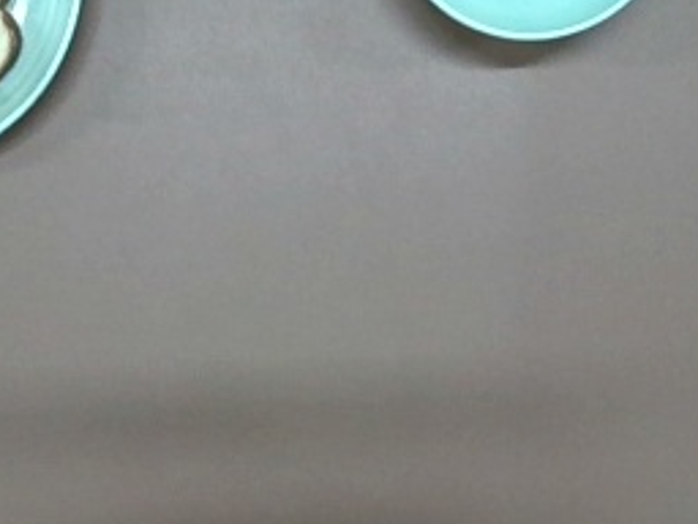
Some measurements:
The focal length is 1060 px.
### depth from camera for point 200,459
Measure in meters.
Around 0.559m.

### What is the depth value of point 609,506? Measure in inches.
Around 22.5in.

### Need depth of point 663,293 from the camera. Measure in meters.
Around 0.564m.

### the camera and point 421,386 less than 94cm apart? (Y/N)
Y.

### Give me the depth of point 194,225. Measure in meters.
Around 0.550m.

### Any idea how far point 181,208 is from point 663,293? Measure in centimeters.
Around 25.7cm.

